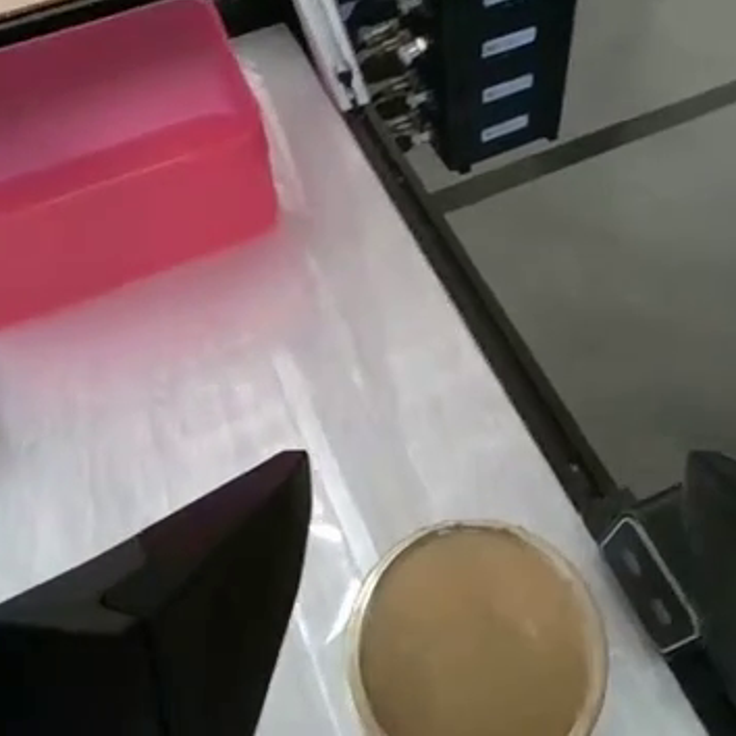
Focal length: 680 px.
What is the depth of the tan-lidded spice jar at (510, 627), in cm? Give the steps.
Physical size: about 5.8 cm
Edges: (346, 627), (603, 627)
Size in pixels = 603 - 346 = 257 px
Depth = focal length * physical size / size in pixels = 680 * 5.8 / 257 = 15.3 cm
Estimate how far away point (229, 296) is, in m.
0.342
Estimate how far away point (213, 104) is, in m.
0.398
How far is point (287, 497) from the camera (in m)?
0.091
